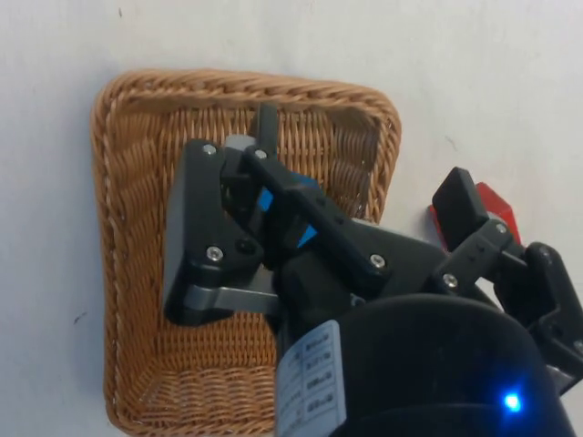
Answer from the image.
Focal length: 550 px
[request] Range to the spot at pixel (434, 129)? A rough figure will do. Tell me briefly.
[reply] Depth: 432 mm.
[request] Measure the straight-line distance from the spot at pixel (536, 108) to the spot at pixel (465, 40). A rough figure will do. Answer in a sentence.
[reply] They're about 86 mm apart.
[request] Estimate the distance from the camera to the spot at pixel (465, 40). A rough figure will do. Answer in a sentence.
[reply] The depth is 402 mm.
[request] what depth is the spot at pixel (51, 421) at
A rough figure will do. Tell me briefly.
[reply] Depth: 514 mm.
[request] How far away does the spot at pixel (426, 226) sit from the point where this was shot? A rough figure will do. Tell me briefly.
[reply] Around 474 mm.
